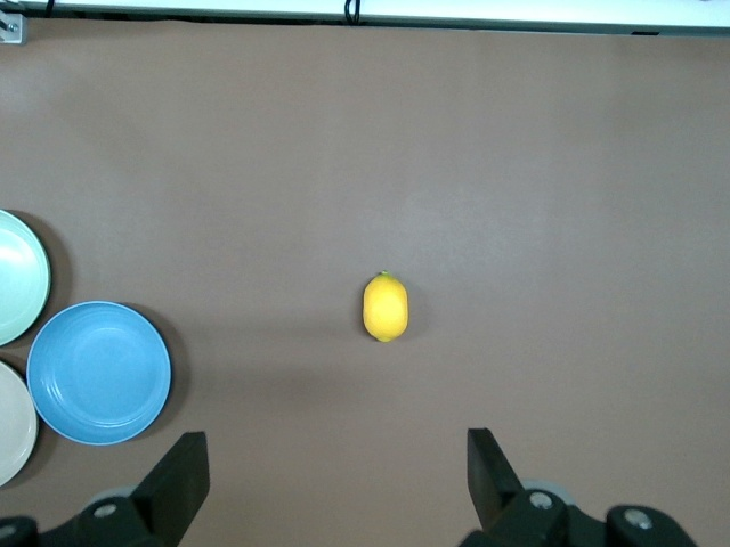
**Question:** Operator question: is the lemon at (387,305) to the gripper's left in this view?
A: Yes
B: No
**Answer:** B

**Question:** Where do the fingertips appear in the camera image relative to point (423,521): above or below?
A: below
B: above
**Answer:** B

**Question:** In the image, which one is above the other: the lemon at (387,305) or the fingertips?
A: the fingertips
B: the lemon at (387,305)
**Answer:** B

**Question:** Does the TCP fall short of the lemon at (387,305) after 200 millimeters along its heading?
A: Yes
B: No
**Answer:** A

